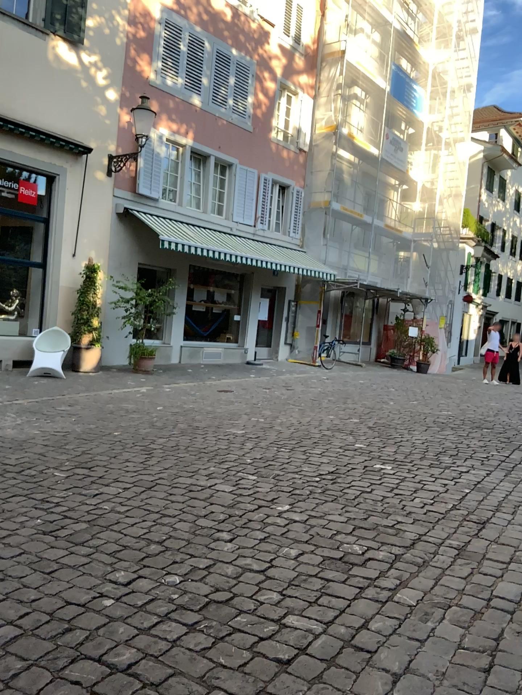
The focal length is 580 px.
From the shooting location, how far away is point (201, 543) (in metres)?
3.05

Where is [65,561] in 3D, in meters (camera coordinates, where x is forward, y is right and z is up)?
(2.79, -0.93, -1.07)

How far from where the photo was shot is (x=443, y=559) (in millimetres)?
2912

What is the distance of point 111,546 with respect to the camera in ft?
9.78

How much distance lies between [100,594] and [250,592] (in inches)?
25.1

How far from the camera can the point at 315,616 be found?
2342 mm

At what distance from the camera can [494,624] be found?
232cm

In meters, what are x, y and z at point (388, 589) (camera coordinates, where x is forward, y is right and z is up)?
(2.58, 0.57, -1.10)

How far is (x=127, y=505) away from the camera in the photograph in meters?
3.59

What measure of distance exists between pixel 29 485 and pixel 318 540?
2.06 meters

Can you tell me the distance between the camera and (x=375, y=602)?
2.45 metres

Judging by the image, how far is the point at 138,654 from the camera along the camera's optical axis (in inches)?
81.3

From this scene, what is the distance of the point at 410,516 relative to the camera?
3.52m

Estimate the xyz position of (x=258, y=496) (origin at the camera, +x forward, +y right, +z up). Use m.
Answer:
(3.81, -0.01, -1.03)
